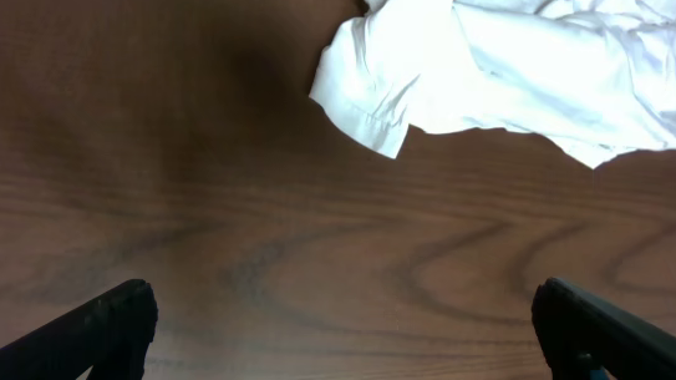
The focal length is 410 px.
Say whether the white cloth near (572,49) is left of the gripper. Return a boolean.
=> False
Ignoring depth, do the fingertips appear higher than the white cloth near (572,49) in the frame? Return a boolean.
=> False
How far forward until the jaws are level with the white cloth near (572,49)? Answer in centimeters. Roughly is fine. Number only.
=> 28
